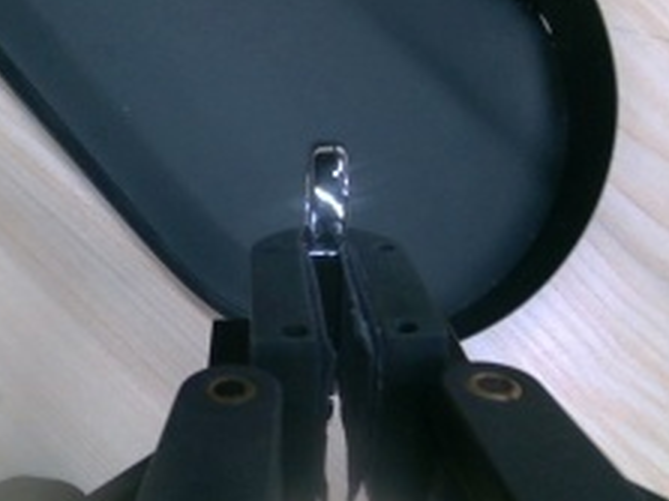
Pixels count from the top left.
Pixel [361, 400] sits 0.087 m from the camera.
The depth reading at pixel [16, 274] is 0.211 m.
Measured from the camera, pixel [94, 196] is 0.214 m away.
